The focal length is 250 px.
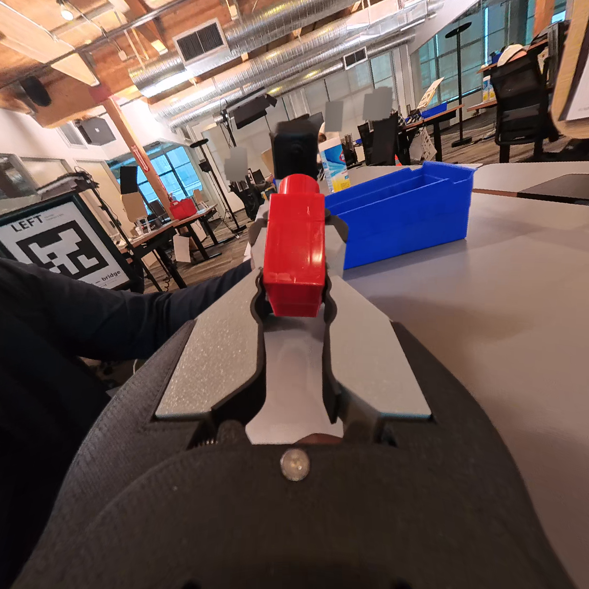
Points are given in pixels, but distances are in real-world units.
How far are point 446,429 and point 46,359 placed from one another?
45.9cm

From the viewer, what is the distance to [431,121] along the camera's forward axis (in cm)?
364.6

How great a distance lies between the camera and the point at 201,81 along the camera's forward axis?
4870mm

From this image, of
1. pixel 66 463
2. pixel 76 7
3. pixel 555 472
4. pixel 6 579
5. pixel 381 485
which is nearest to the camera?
pixel 381 485

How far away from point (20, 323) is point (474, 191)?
0.850m

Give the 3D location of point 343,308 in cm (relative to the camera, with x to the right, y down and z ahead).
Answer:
(2.0, 0.6, 10.1)

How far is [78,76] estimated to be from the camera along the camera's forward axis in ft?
11.438

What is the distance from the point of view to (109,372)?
2030 mm

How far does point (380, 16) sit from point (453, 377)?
7321mm

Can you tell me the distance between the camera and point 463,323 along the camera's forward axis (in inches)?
10.00

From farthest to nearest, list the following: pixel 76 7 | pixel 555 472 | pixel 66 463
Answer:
pixel 76 7 > pixel 66 463 > pixel 555 472

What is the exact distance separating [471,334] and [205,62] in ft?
16.847

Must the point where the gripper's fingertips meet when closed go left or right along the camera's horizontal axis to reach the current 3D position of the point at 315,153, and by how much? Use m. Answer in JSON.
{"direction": "right", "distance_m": 0.021}

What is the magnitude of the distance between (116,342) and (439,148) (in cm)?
488.6

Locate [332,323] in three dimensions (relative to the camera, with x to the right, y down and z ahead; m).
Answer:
(0.015, 0.011, 0.094)

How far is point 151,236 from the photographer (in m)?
2.189

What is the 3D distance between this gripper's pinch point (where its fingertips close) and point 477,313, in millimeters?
221

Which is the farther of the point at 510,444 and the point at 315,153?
the point at 315,153

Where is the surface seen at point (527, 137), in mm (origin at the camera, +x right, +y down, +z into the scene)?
(2032, -1366, 2155)

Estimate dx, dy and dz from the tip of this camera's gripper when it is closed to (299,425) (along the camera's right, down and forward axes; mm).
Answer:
(5, 131, 68)

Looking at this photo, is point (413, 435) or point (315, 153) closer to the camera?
point (413, 435)

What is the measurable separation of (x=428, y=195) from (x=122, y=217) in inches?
221.78

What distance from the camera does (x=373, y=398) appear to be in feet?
0.218

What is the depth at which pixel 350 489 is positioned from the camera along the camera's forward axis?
0.046 metres

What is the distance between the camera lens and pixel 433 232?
394mm

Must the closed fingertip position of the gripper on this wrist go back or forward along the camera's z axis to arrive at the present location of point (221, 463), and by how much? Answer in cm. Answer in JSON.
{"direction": "back", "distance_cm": 10.3}

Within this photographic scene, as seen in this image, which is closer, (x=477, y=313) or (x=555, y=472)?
(x=555, y=472)
